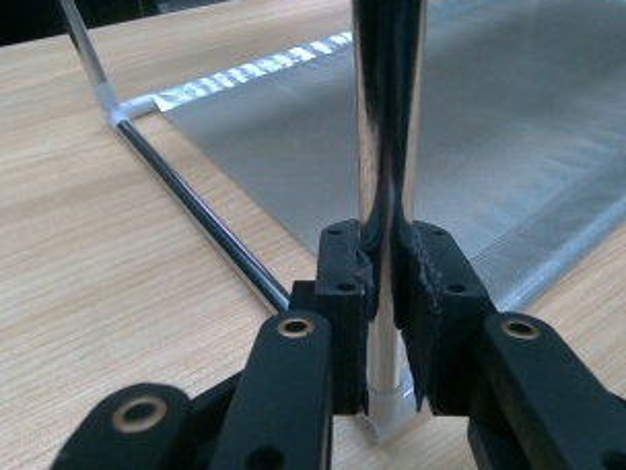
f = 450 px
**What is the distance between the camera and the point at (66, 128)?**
30.3 cm

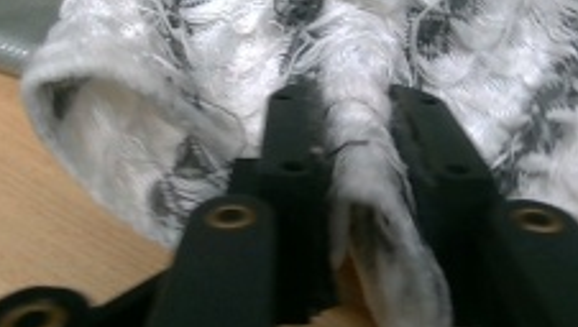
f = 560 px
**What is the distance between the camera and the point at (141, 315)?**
6.9 cm

